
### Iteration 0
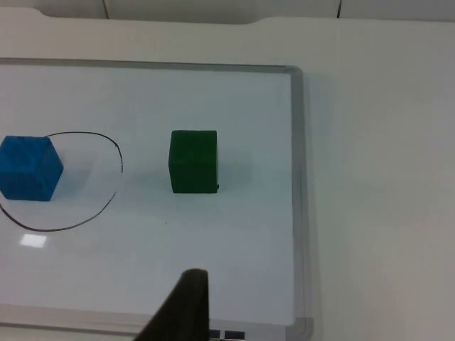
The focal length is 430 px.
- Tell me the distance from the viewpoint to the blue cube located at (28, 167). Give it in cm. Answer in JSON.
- {"answer_cm": 43.3}
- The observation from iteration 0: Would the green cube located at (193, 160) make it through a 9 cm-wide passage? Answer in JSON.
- {"answer": true}

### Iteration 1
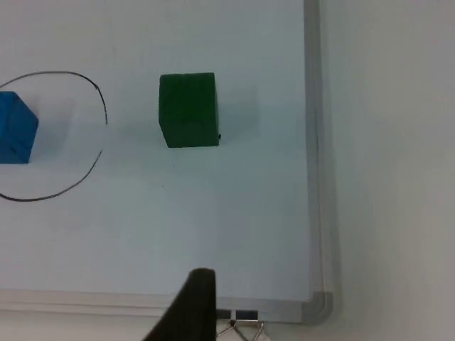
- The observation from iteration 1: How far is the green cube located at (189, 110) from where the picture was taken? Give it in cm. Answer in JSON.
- {"answer_cm": 36.1}
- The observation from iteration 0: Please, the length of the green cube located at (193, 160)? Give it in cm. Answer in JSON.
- {"answer_cm": 6.8}
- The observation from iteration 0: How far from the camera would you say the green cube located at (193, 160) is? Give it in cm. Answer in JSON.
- {"answer_cm": 43.2}
